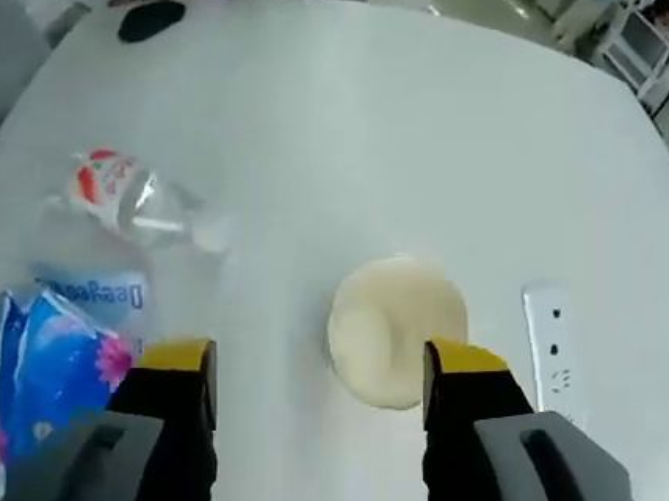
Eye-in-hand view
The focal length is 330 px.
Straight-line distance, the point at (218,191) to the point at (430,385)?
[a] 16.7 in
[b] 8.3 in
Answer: b
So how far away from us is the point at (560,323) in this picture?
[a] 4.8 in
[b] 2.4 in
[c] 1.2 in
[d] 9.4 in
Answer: d
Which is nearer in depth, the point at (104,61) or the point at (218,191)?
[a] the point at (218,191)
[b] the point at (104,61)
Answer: a
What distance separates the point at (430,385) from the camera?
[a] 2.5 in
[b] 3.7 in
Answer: b
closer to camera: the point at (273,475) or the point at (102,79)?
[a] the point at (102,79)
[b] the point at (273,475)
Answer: b
